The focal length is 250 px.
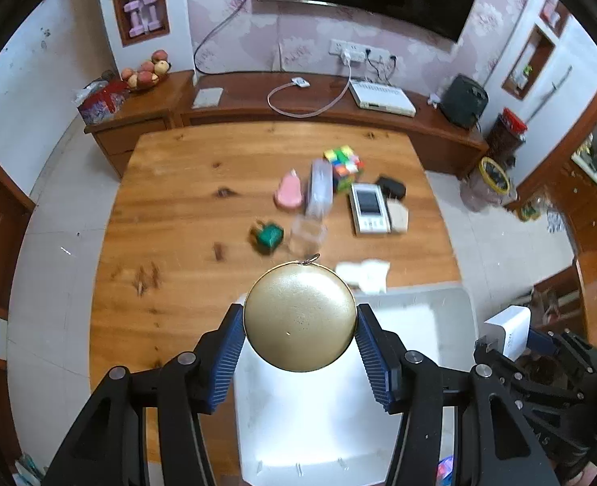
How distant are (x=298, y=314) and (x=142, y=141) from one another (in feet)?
1.81

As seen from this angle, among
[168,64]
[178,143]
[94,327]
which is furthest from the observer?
[168,64]

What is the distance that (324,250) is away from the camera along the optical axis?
371 mm

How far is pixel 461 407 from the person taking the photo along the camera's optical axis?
0.06 metres

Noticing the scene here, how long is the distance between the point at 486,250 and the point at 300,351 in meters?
1.57

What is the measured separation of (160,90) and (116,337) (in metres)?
1.05

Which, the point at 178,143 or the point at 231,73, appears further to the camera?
the point at 231,73

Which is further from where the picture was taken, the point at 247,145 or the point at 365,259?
the point at 247,145

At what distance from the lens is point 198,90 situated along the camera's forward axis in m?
1.00

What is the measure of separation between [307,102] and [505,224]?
1.55 meters

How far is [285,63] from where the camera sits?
1075mm

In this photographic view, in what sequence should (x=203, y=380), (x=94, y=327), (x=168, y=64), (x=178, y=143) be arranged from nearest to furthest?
(x=203, y=380)
(x=94, y=327)
(x=178, y=143)
(x=168, y=64)

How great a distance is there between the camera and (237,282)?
33.7cm

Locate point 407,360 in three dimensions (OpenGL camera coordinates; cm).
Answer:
(3.7, -3.9, -7.1)

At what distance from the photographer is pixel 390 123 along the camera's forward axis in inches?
40.28

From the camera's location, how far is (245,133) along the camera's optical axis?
1.537 feet

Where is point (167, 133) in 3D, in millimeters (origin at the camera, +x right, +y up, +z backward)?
(-290, 242, -454)

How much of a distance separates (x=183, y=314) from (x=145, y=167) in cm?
30.8

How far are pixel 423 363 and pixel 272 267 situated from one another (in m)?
0.29

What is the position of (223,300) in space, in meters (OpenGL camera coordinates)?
(-0.104, -0.079, -0.323)

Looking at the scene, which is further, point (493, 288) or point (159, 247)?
point (493, 288)

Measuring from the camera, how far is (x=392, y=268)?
1.213 feet

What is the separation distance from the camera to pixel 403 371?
69 millimetres
